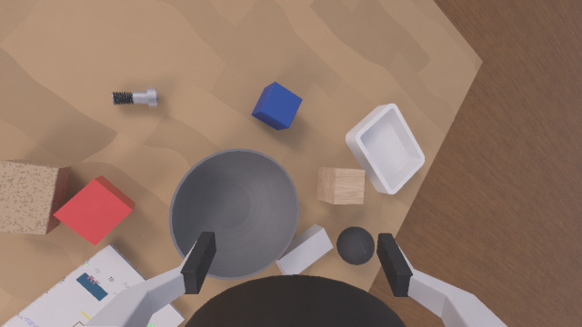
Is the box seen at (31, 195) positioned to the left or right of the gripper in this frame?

Left.

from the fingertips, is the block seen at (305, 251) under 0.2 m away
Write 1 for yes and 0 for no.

0

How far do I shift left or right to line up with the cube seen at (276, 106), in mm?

Left by 25 mm.

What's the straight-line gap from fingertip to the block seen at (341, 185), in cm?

Approximately 27.2 cm.

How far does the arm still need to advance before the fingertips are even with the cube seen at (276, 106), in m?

Approximately 0.251 m.

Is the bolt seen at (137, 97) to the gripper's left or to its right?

Left.

